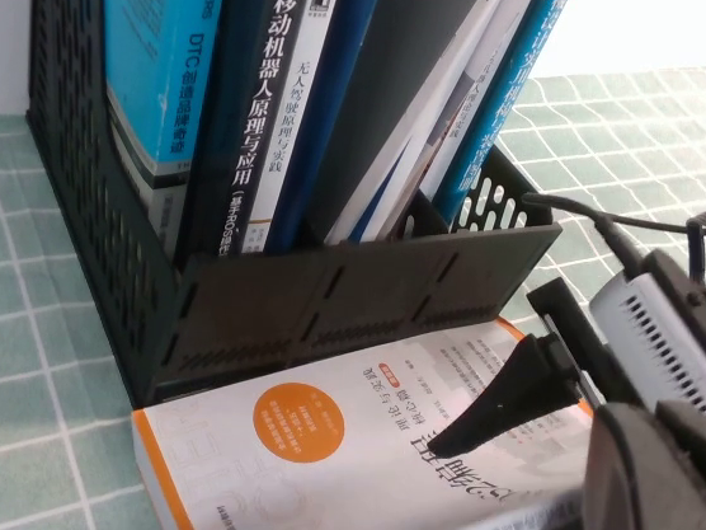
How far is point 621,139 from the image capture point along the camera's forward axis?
2.705ft

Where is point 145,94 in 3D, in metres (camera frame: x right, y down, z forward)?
(-0.094, -0.077, 0.351)

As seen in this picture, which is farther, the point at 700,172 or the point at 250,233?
the point at 700,172

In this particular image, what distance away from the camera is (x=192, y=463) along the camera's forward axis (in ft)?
1.32

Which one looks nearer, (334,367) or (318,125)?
(318,125)

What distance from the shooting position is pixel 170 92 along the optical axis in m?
0.33

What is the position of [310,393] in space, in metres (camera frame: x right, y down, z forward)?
(-0.025, 0.076, 0.460)

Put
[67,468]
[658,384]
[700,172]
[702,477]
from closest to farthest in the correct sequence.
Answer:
[702,477]
[658,384]
[67,468]
[700,172]

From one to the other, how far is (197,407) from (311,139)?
0.17 m

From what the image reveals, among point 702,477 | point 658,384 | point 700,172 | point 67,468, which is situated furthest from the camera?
point 700,172

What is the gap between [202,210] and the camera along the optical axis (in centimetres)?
37.9

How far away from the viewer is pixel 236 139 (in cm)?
33.6

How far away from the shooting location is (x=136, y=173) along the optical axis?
0.39 meters

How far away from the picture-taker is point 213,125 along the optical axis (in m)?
0.34

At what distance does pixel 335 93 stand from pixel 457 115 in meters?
0.12

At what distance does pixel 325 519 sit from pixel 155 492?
8.8 centimetres

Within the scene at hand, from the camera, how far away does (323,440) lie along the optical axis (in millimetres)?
439

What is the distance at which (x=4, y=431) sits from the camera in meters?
0.40

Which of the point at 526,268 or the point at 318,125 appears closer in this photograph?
the point at 318,125

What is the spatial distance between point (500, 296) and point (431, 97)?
201mm

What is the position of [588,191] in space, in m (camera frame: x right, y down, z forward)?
(0.223, -0.070, 0.734)

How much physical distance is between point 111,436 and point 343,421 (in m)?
0.13

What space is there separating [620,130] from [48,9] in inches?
23.60
